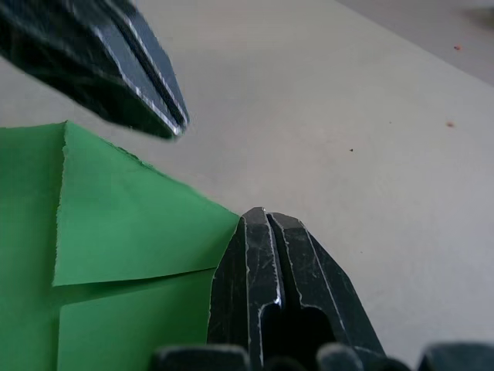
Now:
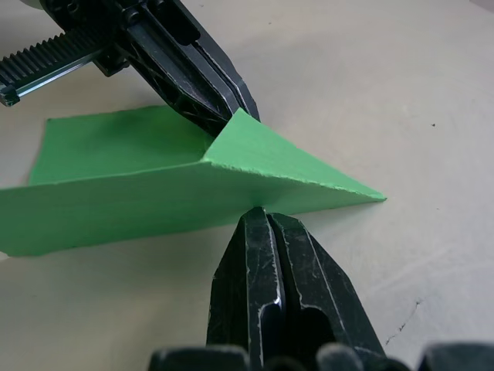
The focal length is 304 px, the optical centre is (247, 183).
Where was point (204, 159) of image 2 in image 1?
moved
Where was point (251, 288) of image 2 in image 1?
on the gripper
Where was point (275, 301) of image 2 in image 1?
on the gripper
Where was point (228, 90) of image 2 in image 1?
moved
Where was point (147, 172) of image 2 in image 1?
moved
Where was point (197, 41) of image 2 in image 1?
moved
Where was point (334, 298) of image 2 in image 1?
on the gripper
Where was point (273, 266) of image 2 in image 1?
on the gripper
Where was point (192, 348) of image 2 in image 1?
on the gripper
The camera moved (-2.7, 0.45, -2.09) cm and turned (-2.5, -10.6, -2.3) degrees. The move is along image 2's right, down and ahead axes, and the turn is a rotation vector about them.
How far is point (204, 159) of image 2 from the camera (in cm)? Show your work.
In image 1: it moved, so can't triangulate
Estimated depth ~ 7.1 cm
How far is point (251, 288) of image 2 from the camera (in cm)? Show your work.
In image 1: it moves with the camera, so can't triangulate
Estimated depth ~ 6.0 cm
